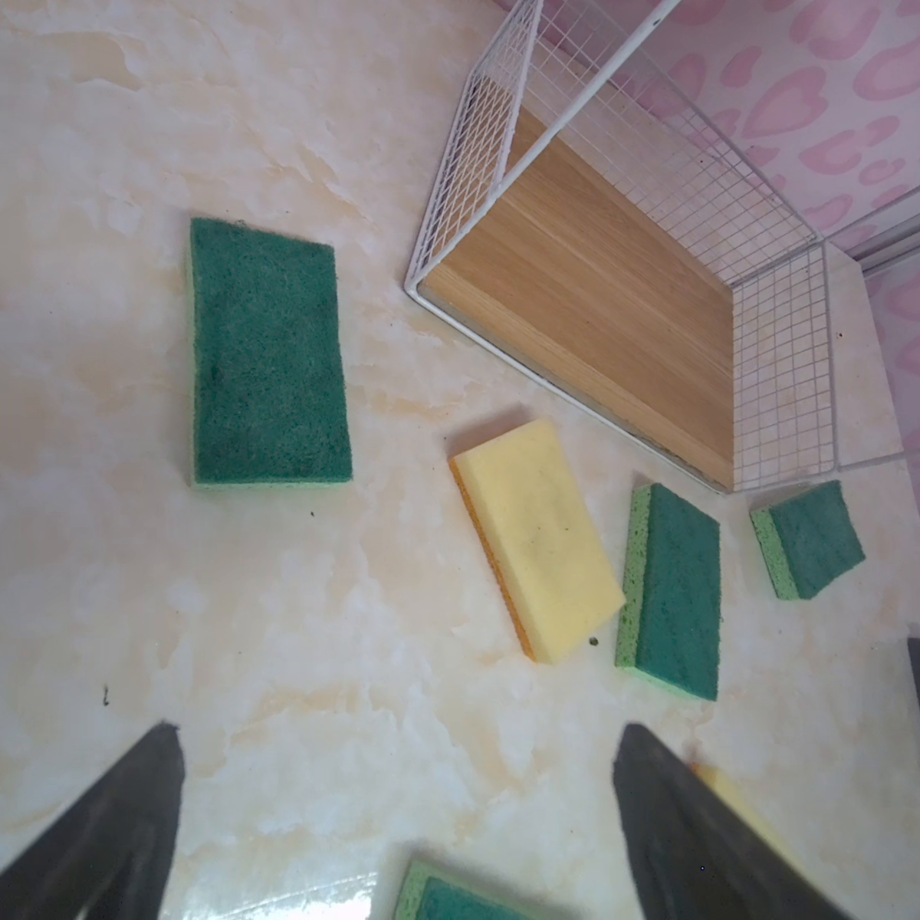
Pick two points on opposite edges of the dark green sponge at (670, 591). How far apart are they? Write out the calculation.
True size ≈ 11.7 cm
Edges: (666, 687), (675, 495)
Size in pixels = sqrt((675 - 666)^2 + (687 - 495)^2) = 192 px
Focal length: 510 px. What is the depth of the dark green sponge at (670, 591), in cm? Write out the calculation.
Depth = focal length * true size / size in pixels = 510 * 11.7 / 192 = 31.1 cm
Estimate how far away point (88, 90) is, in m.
0.245
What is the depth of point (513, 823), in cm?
26.1
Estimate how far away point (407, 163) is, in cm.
33.1
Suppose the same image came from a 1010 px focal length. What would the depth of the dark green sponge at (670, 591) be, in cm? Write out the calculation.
Depth = focal length * true size / size in pixels = 1010 * 11.7 / 192 = 61.5 cm
